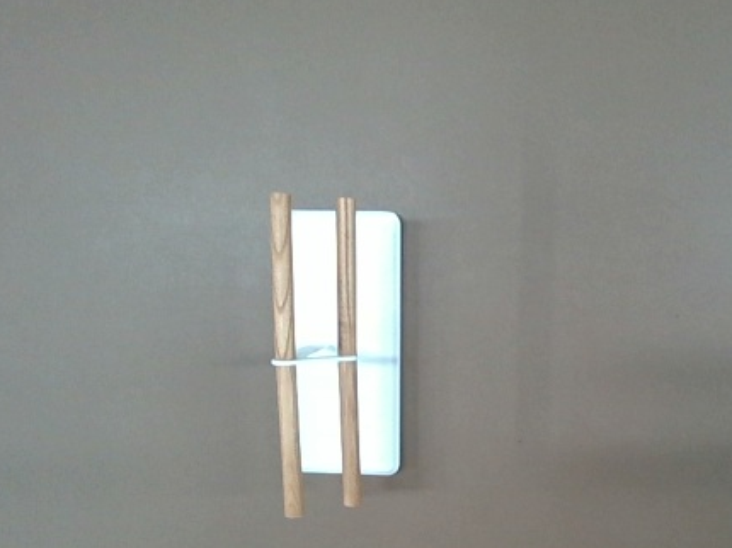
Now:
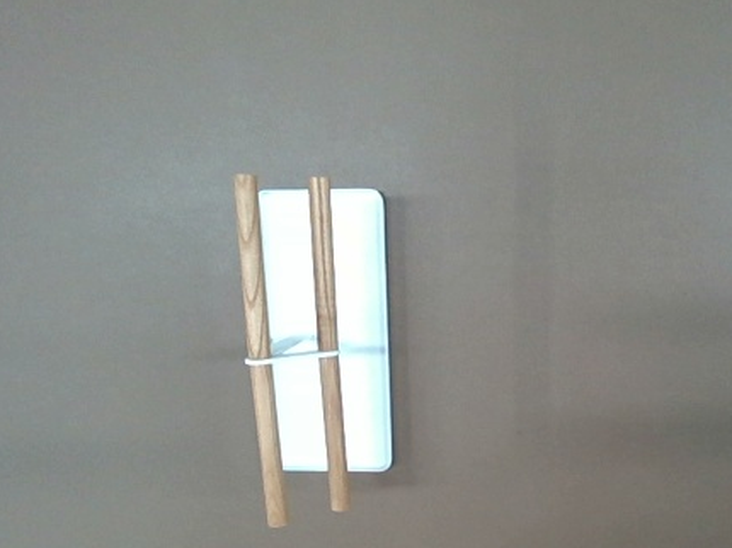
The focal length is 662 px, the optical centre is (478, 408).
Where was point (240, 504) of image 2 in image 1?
[255, 503]
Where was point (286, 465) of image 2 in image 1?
[303, 463]
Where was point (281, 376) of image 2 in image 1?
[303, 380]
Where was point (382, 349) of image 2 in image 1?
[394, 360]
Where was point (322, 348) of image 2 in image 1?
[342, 352]
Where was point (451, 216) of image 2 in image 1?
[463, 239]
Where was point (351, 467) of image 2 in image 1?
[362, 468]
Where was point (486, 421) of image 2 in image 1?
[489, 430]
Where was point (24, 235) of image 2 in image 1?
[67, 245]
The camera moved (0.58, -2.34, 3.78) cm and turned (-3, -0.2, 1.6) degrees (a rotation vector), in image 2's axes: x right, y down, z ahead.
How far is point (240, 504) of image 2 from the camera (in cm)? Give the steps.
Same point in image 1: (255, 503)
Lens distortion: small
Without the rotation = (255, 503) rotated by (3, 0.2, -1.6) degrees = (261, 474)
Shift in y = 474 - 504 = -30 px
Pixels from centre = 474 - 408 = 66 px
Depth = (focal length * move down - pixels from centre * move ahead) / shift = (662 * (-2.34) - 66 * 3.78) / (-30) = (-1549.08 - 249.48) / (-30) = -1798.56 / (-30) = 60.0 cm
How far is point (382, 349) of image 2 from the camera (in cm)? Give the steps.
Same point in image 1: (394, 360)
Lens distortion: small
Without the rotation = (394, 360) rotated by (3, 0.2, -1.6) degrees = (394, 327)
Shift in y = 327 - 349 = -22 px
Pixels from centre = 327 - 408 = -81 px
Depth = (focal length * move down - pixels from centre * move ahead) / shift = (662 * (-2.34) - (-81) * 3.78) / (-22) = (-1549.08 - (-306.18)) / (-22) = -1242.9 / (-22) = 56.5 cm
